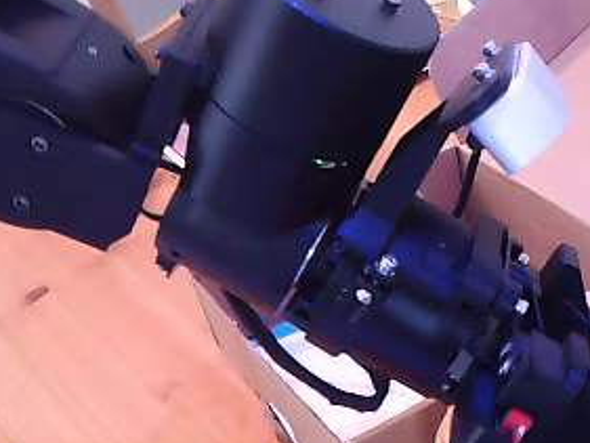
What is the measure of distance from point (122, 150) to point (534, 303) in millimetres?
138

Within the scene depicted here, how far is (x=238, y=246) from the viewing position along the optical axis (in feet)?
0.969

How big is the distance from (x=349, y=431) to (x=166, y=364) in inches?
8.63

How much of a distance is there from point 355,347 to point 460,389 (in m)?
0.036

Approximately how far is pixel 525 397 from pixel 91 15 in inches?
7.10

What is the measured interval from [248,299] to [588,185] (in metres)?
0.302

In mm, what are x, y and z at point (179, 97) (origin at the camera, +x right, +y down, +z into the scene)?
(-32, -34, 280)

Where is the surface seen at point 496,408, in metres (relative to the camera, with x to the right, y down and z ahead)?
(0.058, 0.054, 0.269)

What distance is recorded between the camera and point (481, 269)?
0.967ft

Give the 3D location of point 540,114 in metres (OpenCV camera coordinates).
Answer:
(0.071, -0.032, 0.274)

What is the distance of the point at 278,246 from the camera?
0.294 metres

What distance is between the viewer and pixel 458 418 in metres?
0.280

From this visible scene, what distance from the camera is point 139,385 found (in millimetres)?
598

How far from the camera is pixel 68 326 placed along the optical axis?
2.191ft

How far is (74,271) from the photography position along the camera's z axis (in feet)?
2.367

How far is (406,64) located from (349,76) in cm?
1.7

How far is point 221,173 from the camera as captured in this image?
0.283 metres

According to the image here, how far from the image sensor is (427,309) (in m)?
0.291
